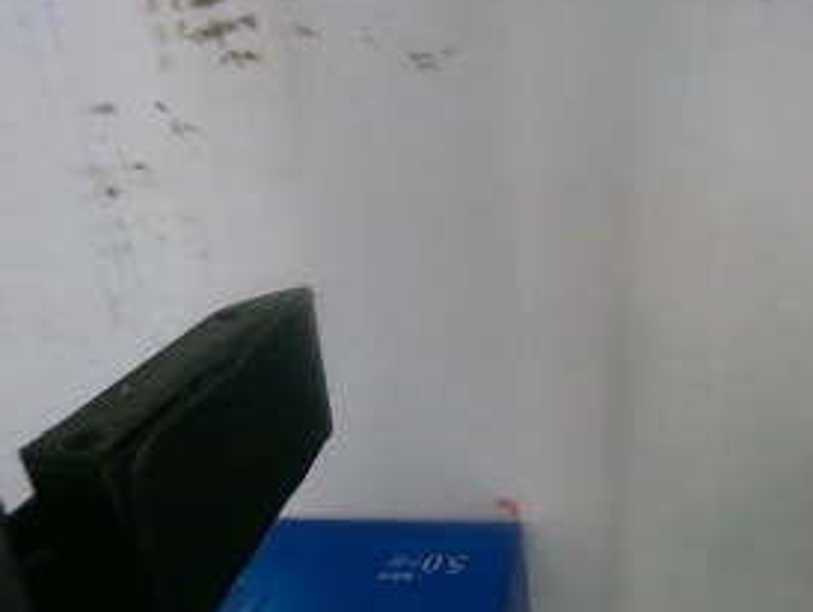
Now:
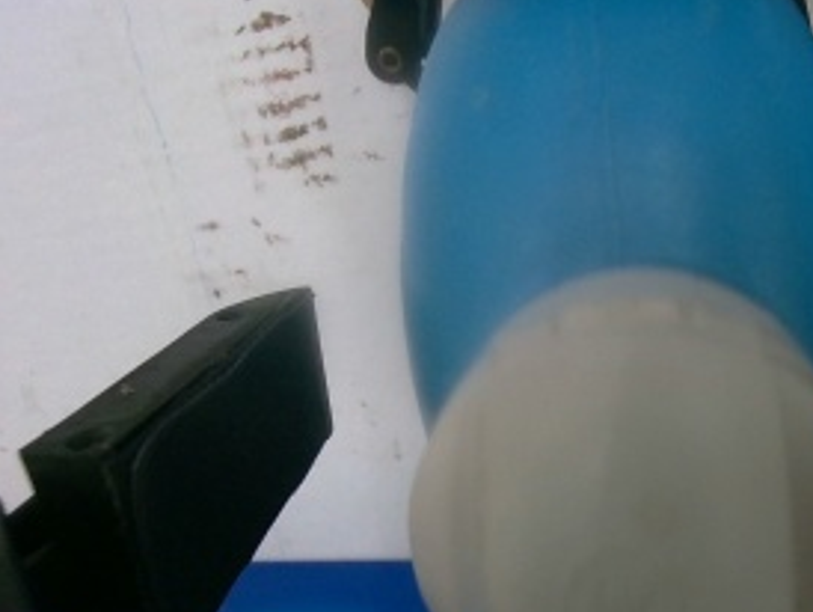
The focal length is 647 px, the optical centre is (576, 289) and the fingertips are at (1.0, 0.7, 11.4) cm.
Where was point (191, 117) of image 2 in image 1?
out of view
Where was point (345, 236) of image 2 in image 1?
[269, 128]
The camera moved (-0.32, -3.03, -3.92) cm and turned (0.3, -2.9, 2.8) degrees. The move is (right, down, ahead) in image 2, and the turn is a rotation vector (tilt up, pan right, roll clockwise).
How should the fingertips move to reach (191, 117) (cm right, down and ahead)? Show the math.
Match in image 1: out of view, so can't triangulate
Estimated depth ≈ 27.8 cm
Right of the camera ≈ -16.7 cm
Down from the camera ≈ -7.5 cm
Offset = (right, down, depth) − fingertips = (-16.7, -7.5, 27.8) − (1.0, 0.7, 11.4) = (-17.7, -8.2, 16.4) cm
If I closed now, would that point be between the fingertips? no
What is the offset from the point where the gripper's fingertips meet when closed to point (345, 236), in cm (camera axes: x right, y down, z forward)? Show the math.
Match in image 1: (269, 128)
Lens distortion: small
Corrected for the turn = (269, 128) rotated by (-0.3, 2.9, -2.8) degrees = (301, 149)
Shift in y = 149 − 236 = -87 px
Pixels from centre = 149 − 289 = -140 px
Depth = (focal length × move down − pixels from centre × move ahead) / shift = (647 × (-3.03) − (-140) × (-3.92)) / (-87) = (-1960.41 − 548.8) / (-87) = -2509.21 / (-87) = 28.8 cm
Right of the camera = (x − centre x) × depth / focal length = (345 − 576) × 28.8 / 647 = -10.3 cm
Down from the camera = (y − centre y) × depth / focal length = (236 − 289) × 28.8 / 647 = -2.4 cm
Offset = (right, down, depth) − fingertips = (-10.3, -2.4, 28.8) − (1.0, 0.7, 11.4) = (-11.3, -3.1, 17.4) cm
If I closed now, would that point be between the fingertips? no
